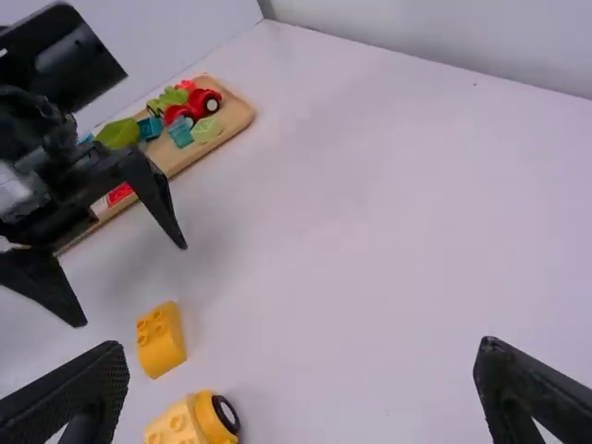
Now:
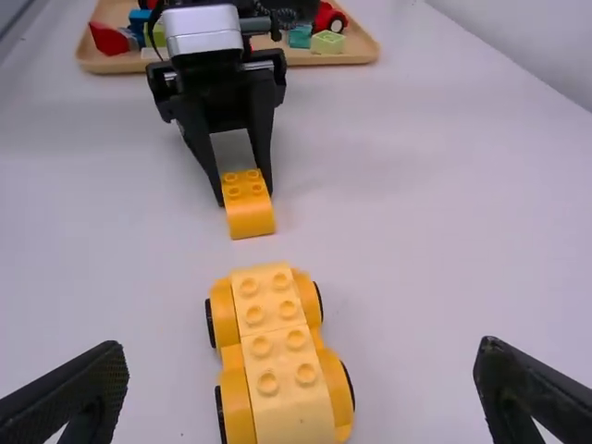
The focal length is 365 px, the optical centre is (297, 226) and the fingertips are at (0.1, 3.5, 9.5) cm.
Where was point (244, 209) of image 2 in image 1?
[152, 352]
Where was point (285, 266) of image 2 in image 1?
[180, 406]
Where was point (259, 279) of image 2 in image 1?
[160, 430]
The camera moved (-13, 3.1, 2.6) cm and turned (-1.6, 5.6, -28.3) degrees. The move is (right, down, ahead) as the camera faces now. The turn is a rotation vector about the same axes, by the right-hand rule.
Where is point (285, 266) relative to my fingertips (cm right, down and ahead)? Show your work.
In image 1: (180, 406)
Lens distortion: small
With the camera's turn undone = (180, 406) rotated by (1.6, -5.6, 28.3) degrees = (69, 314)
Parallax in x = 69 − 285 = -216 px
Pixels from centre = 69 − 297 = -228 px
Depth = (focal length × move right − pixels from centre × move ahead) ÷ parallax = (365 × (-13) − (-228) × 2.6) ÷ (-216) = (-4745 − (-592.8)) ÷ (-216) = -4152.2 ÷ (-216) = 19.2 cm
Right of the camera = (x − centre x) × depth ÷ focal length = (285 − 297) × 19.2 ÷ 365 = -0.6 cm
Down from the camera = (y − centre y) × depth ÷ focal length = (266 − 226) × 19.2 ÷ 365 = 2.1 cm
From the fingertips = (right, down, depth) − fingertips = (-0.6, 2.1, 19.2) − (0.1, 3.5, 9.5) = (-0.7, -1.4, 9.7) cm
Between the fingers? no
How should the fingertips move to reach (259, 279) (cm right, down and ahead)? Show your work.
In image 1: (160, 430)
Lens distortion: small
With the camera's turn undone = (160, 430) rotated by (1.6, -5.6, 28.3) degrees = (38, 327)
Parallax in x = 38 − 259 = -221 px
Pixels from centre = 38 − 297 = -259 px
Depth = (focal length × move right − pixels from centre × move ahead) ÷ parallax = (365 × (-13) − (-259) × 2.6) ÷ (-221) = (-4745 − (-673.4)) ÷ (-221) = -4071.6 ÷ (-221) = 18.4 cm
Right of the camera = (x − centre x) × depth ÷ focal length = (259 − 297) × 18.4 ÷ 365 = -1.9 cm
Down from the camera = (y − centre y) × depth ÷ focal length = (279 − 226) × 18.4 ÷ 365 = 2.7 cm
From the fingertips = (right, down, depth) − fingertips = (-1.9, 2.7, 18.4) − (0.1, 3.5, 9.5) = (-2.0, -0.8, 8.9) cm
Between the fingers? no
